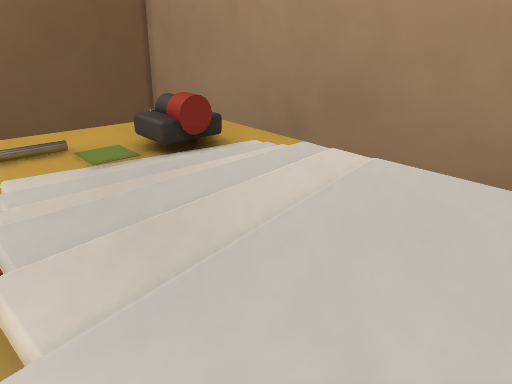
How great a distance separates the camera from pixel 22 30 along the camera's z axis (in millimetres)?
1603

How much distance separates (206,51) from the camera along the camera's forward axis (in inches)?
66.69

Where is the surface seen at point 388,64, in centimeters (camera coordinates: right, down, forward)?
(41.3, -39.7, 110.2)

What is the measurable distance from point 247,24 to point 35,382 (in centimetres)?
155.3

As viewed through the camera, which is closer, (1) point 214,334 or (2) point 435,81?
(1) point 214,334

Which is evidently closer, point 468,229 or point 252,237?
point 252,237

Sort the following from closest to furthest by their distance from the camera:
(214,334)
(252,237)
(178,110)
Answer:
1. (214,334)
2. (252,237)
3. (178,110)

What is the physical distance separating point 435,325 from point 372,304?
25mm

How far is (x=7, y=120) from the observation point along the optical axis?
65.57 inches

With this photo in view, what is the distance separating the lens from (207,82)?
1749mm

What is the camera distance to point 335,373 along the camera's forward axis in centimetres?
12.0

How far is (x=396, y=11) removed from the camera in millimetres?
1046

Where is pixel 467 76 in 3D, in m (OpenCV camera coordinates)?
(0.574, -0.314, 0.961)

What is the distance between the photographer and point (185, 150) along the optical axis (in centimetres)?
63.4

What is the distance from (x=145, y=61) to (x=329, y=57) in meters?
1.243

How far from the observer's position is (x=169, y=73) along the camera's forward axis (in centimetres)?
196.2

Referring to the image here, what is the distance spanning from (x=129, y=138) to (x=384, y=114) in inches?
32.37

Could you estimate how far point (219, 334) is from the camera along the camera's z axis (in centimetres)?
13.3

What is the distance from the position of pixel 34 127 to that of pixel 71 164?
58.26 inches

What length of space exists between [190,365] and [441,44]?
1122 millimetres

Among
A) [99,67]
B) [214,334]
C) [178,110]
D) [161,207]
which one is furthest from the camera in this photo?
[99,67]

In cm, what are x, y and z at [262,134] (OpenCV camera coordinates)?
(1.4, -12.3, 75.9)

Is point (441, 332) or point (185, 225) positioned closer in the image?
point (441, 332)
